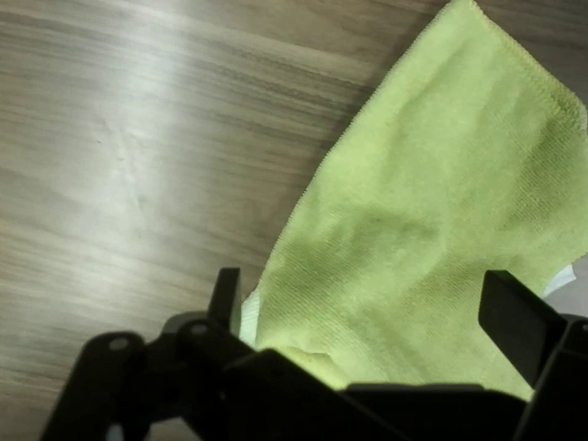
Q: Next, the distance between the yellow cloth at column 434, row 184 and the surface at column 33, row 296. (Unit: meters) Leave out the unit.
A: 0.254
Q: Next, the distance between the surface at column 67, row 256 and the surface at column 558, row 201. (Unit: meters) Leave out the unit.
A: 0.294
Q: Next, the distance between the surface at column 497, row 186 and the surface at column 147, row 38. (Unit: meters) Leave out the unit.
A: 0.222
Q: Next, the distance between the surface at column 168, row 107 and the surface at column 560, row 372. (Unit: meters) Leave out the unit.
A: 0.232
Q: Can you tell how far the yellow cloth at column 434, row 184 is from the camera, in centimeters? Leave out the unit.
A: 26.4
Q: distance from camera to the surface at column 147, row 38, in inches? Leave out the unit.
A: 10.0
